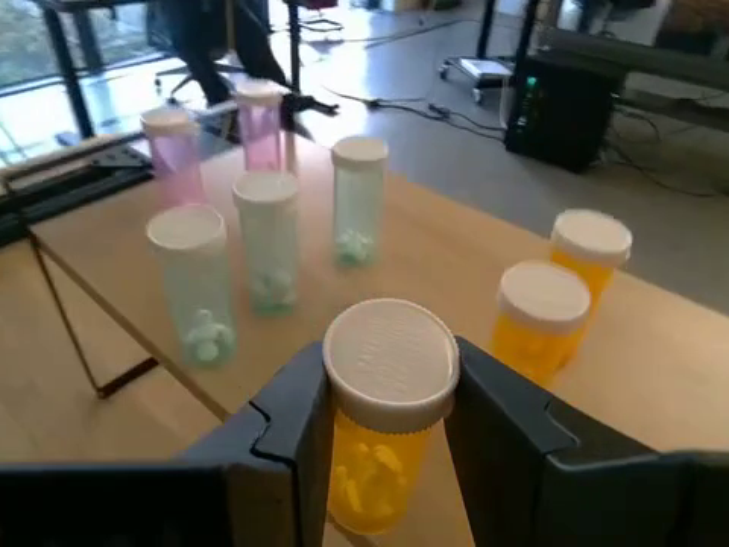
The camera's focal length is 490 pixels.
### Would taping a card over the left half of the image leave the translucent pink bottle at (170,128) mostly uncovered?
no

### Wiping the photo from its left edge toward its right edge, which gets reached sooner, the white cap at (389,342) or the translucent pink bottle at (170,128)?
the translucent pink bottle

### Sweeping your gaze up the frame from its lower edge, which would you notice first, the translucent pink bottle at (170,128) or the white cap at (389,342)?
the white cap

